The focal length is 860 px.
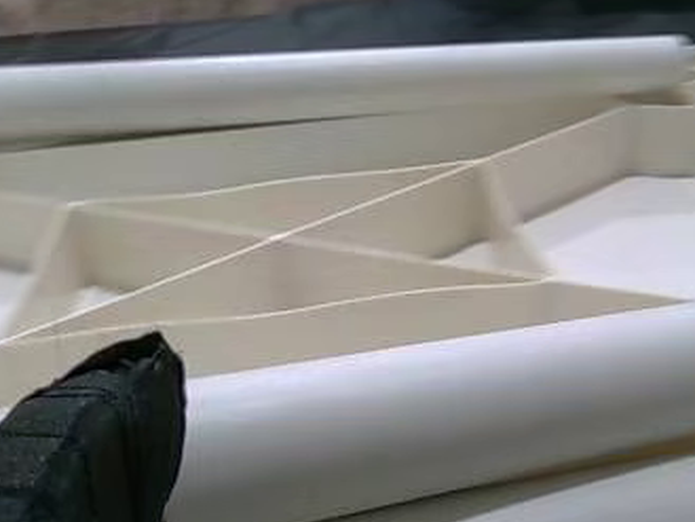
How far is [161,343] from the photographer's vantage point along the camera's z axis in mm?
102

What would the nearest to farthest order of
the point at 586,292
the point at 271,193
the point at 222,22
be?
the point at 586,292
the point at 271,193
the point at 222,22

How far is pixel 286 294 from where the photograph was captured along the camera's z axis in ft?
0.97

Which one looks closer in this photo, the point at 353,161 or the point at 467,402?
the point at 467,402

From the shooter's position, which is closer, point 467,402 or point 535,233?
point 467,402

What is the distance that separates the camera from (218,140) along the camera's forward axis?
0.41 metres

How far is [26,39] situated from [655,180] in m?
0.63

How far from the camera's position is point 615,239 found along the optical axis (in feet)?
1.14

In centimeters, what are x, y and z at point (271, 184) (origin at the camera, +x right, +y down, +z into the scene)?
(-3.1, -3.1, 34.9)

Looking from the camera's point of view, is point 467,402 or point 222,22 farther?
point 222,22

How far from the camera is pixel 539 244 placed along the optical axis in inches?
13.67

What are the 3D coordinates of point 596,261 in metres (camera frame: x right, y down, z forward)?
(0.098, 0.000, 0.331)

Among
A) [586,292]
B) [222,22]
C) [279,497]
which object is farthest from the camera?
[222,22]

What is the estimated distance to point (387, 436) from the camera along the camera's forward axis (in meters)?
0.16

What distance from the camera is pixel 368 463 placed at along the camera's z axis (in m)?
0.16

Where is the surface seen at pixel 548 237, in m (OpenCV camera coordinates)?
(0.084, -0.010, 0.352)

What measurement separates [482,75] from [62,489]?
1.161 feet

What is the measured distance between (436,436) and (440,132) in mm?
262

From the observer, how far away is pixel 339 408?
6.37 inches

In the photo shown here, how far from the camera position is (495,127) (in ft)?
1.32

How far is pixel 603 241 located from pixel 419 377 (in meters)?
0.20

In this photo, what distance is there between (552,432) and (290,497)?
2.03 inches
